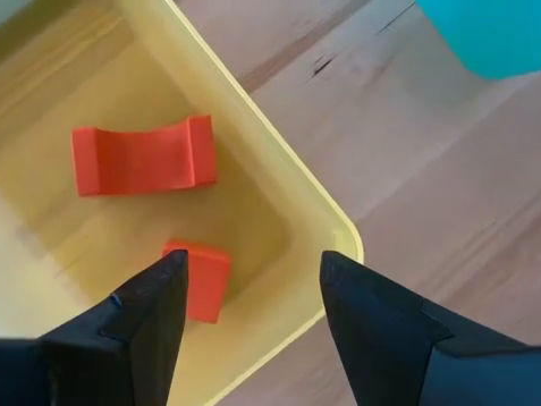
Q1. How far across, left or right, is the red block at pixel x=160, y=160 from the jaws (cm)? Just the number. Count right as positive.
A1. -4.0

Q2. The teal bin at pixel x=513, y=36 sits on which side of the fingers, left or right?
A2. right

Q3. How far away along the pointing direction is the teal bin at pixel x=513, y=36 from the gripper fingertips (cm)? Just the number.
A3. 7.9

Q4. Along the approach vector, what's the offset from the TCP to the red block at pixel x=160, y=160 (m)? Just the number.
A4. 0.066

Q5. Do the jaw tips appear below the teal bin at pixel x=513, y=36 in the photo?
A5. yes

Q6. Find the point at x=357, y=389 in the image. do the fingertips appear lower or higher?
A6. higher

